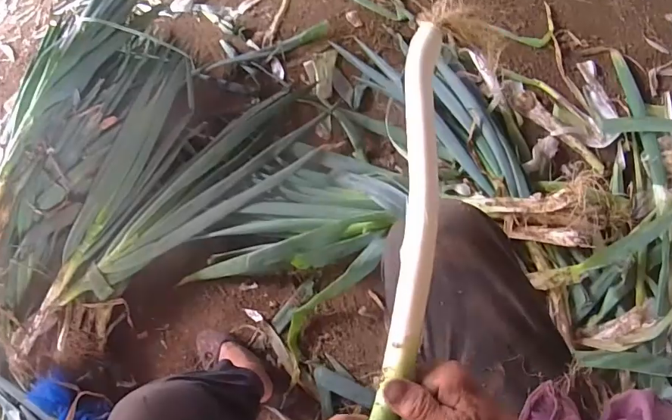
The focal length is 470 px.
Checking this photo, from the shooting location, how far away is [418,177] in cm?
33.8

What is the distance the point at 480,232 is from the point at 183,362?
0.729m

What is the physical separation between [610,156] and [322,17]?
2.450 ft

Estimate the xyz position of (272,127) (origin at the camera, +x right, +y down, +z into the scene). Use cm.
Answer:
(-13.5, -18.1, 100.4)

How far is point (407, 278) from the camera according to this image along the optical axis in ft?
1.081

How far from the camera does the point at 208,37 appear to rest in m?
1.239

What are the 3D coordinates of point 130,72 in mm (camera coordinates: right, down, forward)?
(-454, -328, 965)

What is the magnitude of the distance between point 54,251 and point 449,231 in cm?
92.4

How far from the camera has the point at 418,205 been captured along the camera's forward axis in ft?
1.104

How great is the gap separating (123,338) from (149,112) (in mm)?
525

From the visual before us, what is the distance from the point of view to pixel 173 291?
3.123ft

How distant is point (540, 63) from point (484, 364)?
749 millimetres

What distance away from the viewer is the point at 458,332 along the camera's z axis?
1.327 feet

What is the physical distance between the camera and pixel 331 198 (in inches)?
34.07

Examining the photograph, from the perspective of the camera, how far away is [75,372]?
0.888 meters

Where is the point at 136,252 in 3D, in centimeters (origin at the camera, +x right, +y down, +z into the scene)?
(-42.5, 8.8, 93.0)

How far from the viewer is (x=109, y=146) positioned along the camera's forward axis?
3.154ft
